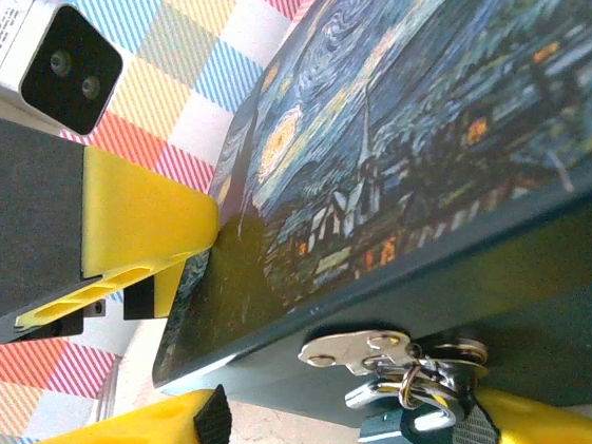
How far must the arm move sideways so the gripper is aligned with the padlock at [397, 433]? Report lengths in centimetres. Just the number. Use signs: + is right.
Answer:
+1.4
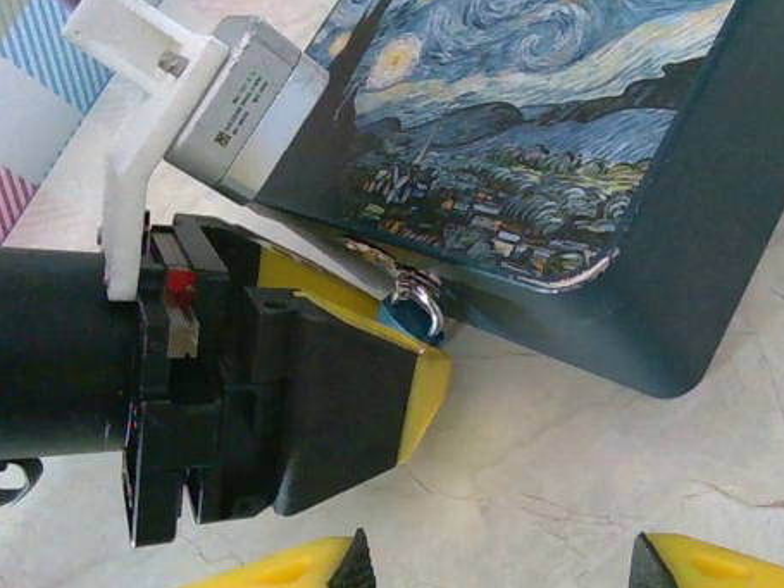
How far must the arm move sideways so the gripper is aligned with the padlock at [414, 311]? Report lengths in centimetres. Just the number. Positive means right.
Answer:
-2.6
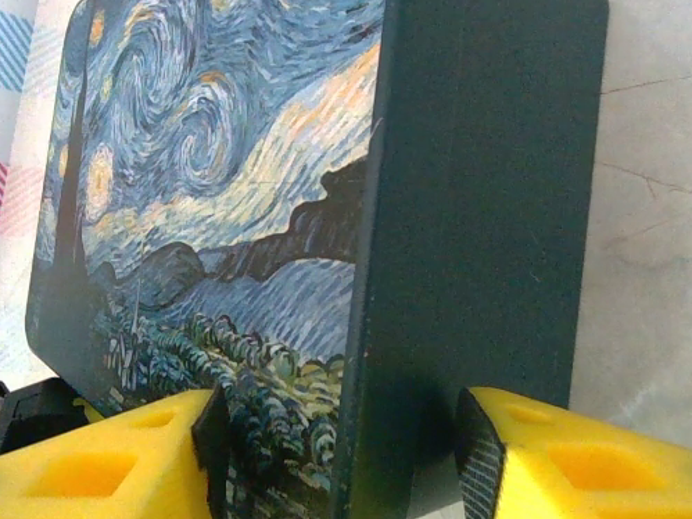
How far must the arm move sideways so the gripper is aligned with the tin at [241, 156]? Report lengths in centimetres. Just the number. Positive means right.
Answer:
-1.8
